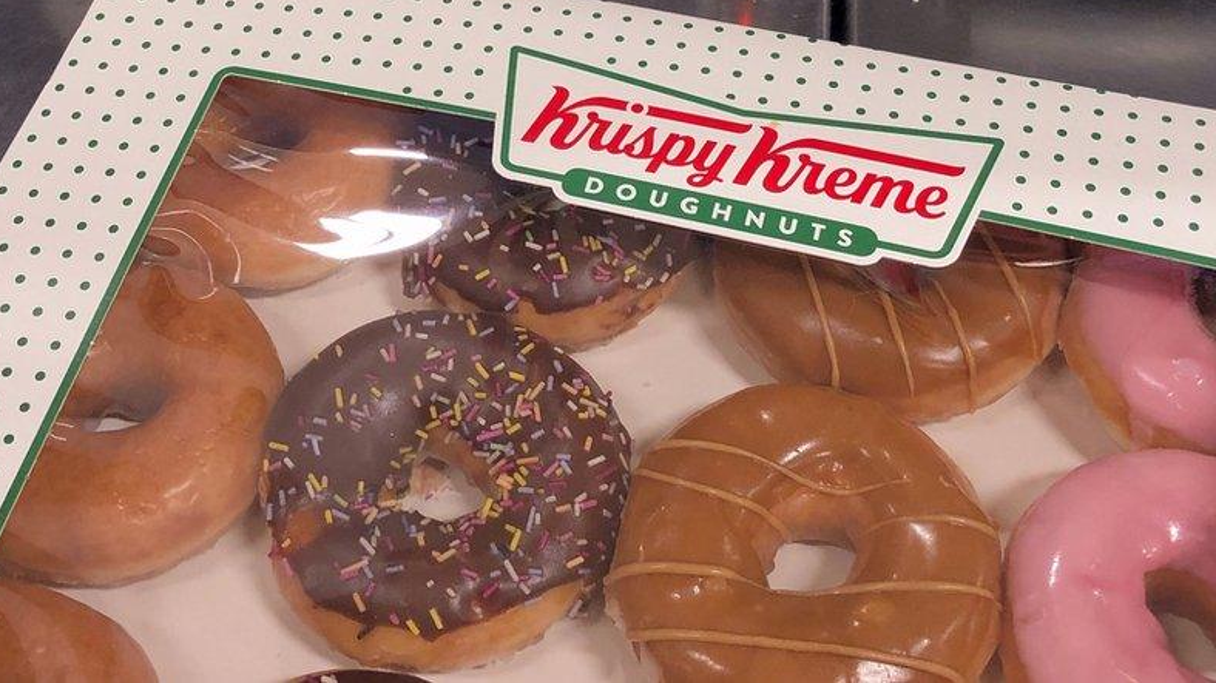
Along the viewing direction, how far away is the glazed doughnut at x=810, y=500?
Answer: 50.5cm
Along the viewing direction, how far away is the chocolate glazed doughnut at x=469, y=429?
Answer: 51.8cm
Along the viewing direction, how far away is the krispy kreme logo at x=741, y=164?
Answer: 49.6cm
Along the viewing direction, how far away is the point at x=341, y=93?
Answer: 51.4cm
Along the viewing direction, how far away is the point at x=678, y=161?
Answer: 49.8cm
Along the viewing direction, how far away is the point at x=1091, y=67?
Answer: 56.1cm
